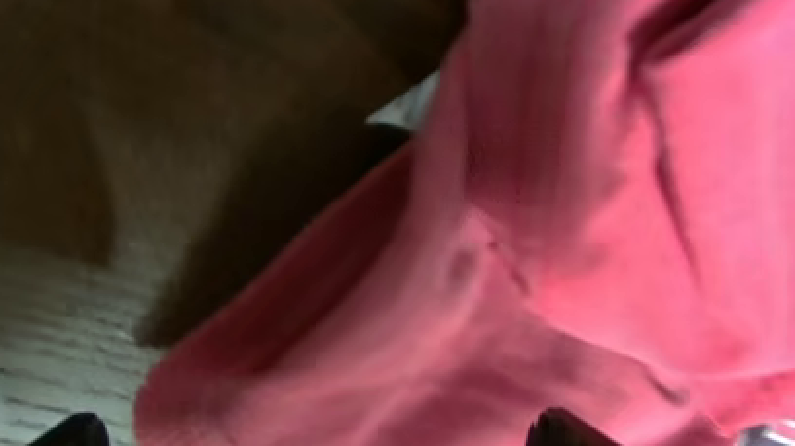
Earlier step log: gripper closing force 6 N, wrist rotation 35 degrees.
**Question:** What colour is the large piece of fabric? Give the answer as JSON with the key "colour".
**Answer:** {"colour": "pink"}

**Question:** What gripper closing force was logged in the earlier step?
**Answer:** 6 N

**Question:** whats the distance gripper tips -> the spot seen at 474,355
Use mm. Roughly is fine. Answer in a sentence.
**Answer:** I'd put it at 56 mm.

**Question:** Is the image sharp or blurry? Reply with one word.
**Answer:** Blurry

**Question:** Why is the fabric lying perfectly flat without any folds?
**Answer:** The fabric isn't flat; it is bunched up with visible folds.

